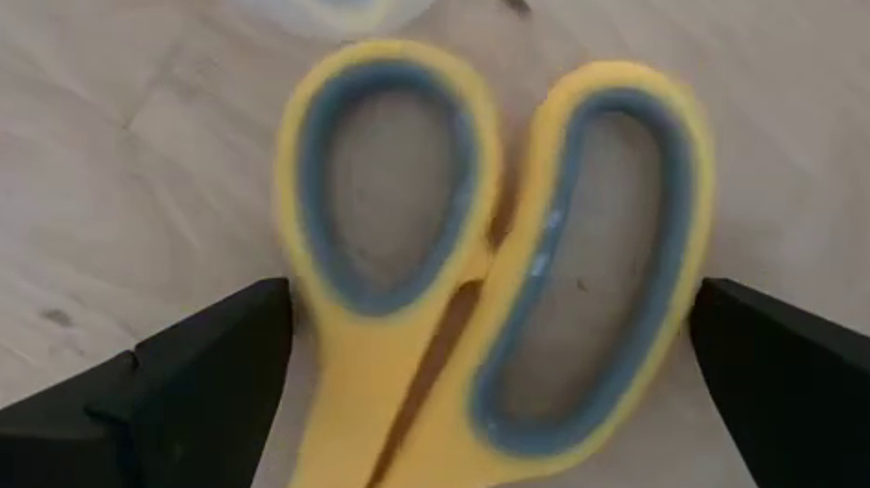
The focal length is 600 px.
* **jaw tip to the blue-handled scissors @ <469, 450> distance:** 3 centimetres
